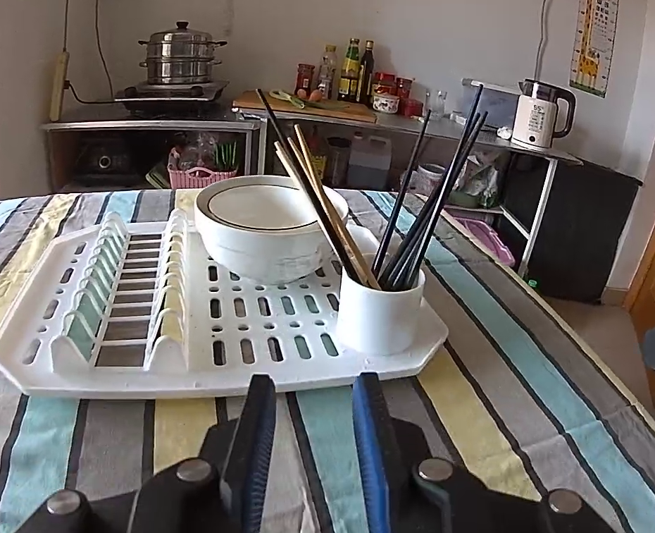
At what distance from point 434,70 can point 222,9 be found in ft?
2.902

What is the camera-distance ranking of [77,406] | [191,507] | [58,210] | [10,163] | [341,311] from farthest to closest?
[10,163], [58,210], [341,311], [77,406], [191,507]

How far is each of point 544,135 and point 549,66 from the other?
0.598 meters

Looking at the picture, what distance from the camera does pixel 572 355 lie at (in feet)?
1.281

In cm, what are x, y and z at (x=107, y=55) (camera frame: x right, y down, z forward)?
(-89.8, -87.9, 147.0)

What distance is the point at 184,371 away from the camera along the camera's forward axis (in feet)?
0.994

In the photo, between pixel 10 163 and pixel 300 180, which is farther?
pixel 10 163

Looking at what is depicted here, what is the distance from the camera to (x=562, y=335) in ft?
1.375

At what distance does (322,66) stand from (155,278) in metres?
1.416

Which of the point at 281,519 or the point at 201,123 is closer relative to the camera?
the point at 281,519

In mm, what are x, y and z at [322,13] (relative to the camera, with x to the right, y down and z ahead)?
(-12, -993, 1495)

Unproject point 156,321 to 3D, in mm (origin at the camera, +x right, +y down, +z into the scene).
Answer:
(-141, 45, 337)

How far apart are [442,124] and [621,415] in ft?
4.412

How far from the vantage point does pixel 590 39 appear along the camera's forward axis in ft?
5.024

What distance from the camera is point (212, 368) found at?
315mm

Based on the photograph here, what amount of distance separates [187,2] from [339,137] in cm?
83.3

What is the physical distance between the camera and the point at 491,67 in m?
1.601

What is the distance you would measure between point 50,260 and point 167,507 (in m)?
0.452

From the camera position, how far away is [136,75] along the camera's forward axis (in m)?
1.533

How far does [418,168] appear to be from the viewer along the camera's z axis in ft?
5.614

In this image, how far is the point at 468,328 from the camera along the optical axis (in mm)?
418

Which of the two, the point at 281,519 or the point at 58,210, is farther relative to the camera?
the point at 58,210

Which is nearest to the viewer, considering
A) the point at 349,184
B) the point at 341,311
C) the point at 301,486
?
the point at 301,486
